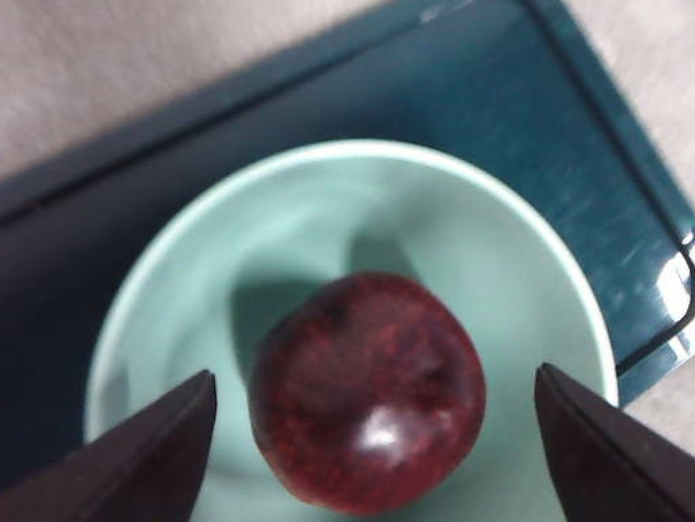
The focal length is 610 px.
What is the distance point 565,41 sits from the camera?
0.228m

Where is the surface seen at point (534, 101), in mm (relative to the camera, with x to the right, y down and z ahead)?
(70, -60, 224)

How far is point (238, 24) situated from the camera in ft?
0.693

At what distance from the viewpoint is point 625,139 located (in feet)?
0.739

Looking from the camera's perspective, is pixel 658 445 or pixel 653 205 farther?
pixel 653 205

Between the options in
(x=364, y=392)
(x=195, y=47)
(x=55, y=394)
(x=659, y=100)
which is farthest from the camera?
(x=659, y=100)

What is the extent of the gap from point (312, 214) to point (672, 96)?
16.0 cm

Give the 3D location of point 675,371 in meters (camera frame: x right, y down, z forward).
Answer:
(0.121, 0.041, 0.222)

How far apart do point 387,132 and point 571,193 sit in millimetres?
72

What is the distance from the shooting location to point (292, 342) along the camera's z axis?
0.151m

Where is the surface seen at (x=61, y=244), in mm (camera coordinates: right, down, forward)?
(-86, -5, 190)

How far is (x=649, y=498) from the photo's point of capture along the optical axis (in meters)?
0.079

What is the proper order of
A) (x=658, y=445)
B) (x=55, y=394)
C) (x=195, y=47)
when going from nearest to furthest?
(x=658, y=445) < (x=55, y=394) < (x=195, y=47)

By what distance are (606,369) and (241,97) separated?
140mm

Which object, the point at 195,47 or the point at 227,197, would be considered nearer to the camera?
the point at 227,197

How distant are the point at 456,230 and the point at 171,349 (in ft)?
0.276

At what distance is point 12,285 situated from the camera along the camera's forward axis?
18.6 cm

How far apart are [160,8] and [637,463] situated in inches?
7.75

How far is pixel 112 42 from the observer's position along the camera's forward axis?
0.203 m

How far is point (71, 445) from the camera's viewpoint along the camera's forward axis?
183 millimetres

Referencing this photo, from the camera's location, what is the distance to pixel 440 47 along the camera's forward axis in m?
0.221

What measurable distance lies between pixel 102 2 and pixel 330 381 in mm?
151

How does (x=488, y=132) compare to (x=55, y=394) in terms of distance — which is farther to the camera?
(x=488, y=132)
